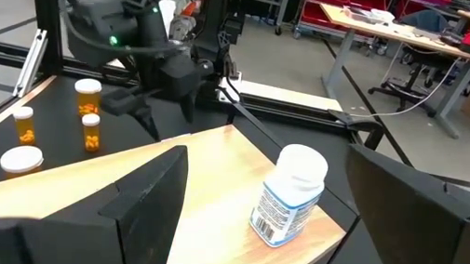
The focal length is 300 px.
<question>is the white bottle thinner than 0.11 meters across
Return a boolean.</question>
<answer>True</answer>
<question>What is the real-world size of the white bottle at its longest, in meters? Leave out the unit.</question>
<answer>0.091</answer>
<question>How far does the camera sit from the white bottle, in meters? Leave out the unit.</question>
<answer>0.234</answer>
